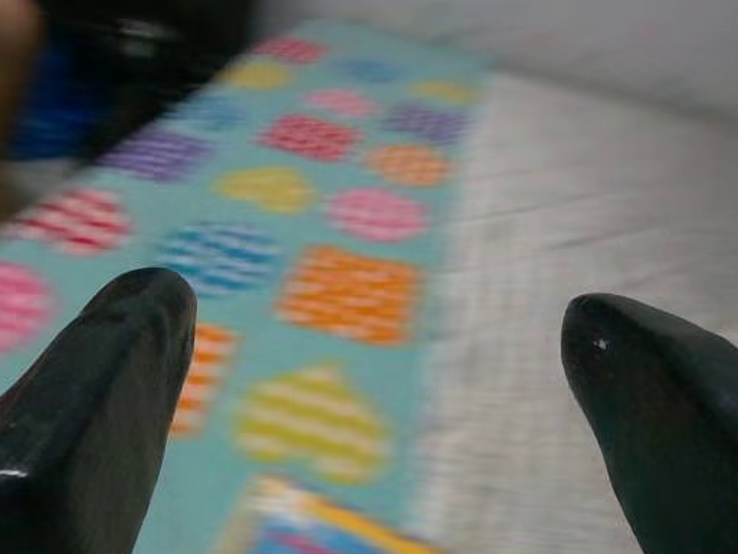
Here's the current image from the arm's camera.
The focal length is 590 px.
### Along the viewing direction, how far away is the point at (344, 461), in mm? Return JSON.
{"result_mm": 487}

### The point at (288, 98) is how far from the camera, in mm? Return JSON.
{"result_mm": 1017}

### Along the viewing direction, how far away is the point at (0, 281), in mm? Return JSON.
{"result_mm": 569}

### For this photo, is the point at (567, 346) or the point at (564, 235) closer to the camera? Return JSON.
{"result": "point at (567, 346)"}

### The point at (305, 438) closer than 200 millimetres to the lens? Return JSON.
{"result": false}

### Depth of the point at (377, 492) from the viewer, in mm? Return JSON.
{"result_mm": 471}

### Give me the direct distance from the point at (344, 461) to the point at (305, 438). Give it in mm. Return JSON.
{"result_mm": 38}

